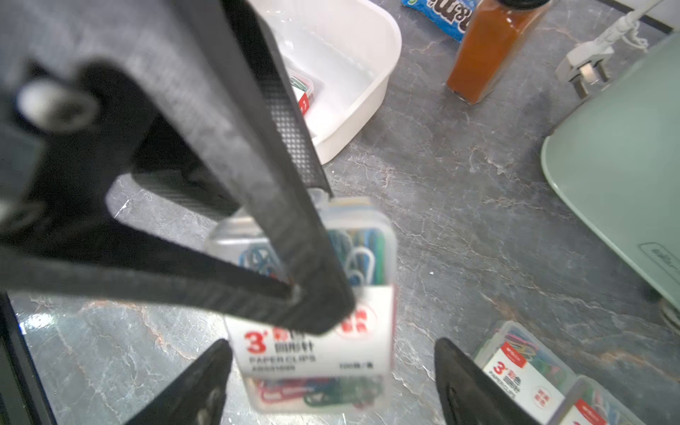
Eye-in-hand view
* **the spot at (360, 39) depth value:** 25.3 cm.
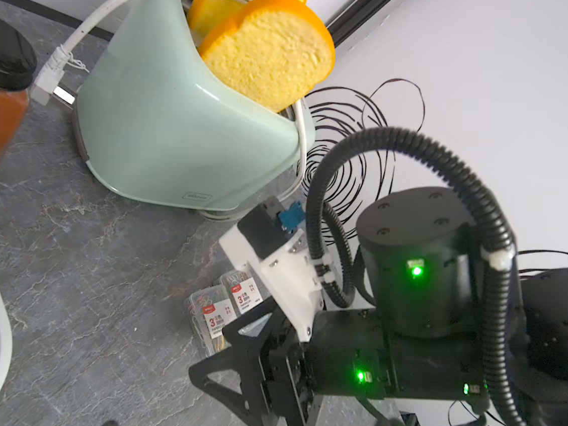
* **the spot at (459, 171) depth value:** 15.2 cm.
